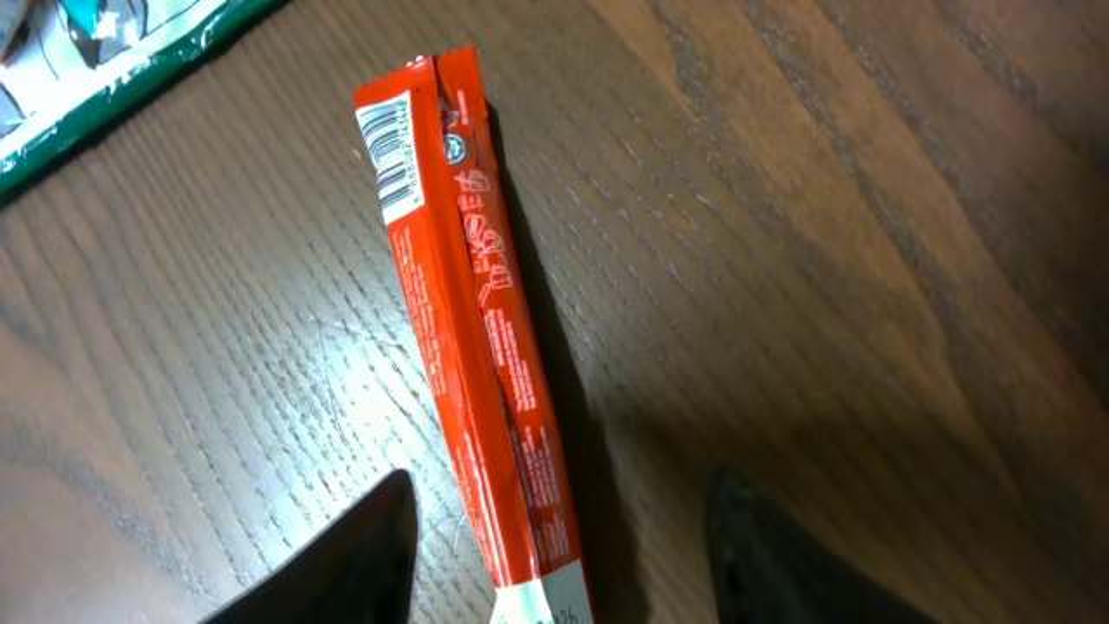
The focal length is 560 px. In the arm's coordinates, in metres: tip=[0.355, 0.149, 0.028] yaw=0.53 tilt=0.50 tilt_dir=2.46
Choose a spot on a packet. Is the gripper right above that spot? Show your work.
Packet: pixel (421, 111)
Where the gripper would land: (572, 476)
Offset right in the picture ≈ -0.035 m
Offset up in the picture ≈ 0.082 m
Picture right, in the arm's axes = (cos(yaw), sin(yaw)) = (cos(0.53), sin(0.53)) = (0.863, 0.506)
Picture up, in the arm's axes = (-sin(yaw), cos(yaw)) = (-0.506, 0.863)
Move = offset right * picture right + offset up * picture up = -0.035 * (0.863, 0.506) + 0.082 * (-0.506, 0.863) = (-0.072, 0.053) m
New position = tip + move = (0.355, 0.149) + (-0.072, 0.053) = (0.283, 0.202) m
Length of the move = sqrt((-0.072)^2 + 0.053^2) = 0.089 m
Lined up (within 0.02 m)? 0.089 >= 0.02, so no
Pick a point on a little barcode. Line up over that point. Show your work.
Little barcode: pixel (383, 118)
Where the gripper would land: (572, 476)
Offset right in the picture ≈ -0.045 m
Offset up in the picture ≈ 0.081 m
Picture right, in the arm's axes = (cos(yaw), sin(yaw)) = (cos(0.53), sin(0.53)) = (0.863, 0.506)
Picture up, in the arm's axes = (-sin(yaw), cos(yaw)) = (-0.506, 0.863)
Move = offset right * picture right + offset up * picture up = -0.045 * (0.863, 0.506) + 0.081 * (-0.506, 0.863) = (-0.080, 0.047) m
New position = tip + move = (0.355, 0.149) + (-0.080, 0.047) = (0.275, 0.196) m
Length of the move = sqrt((-0.080)^2 + 0.047^2) = 0.093 m
Lined up before moving (within 0.02 m)? 0.093 >= 0.02, so no
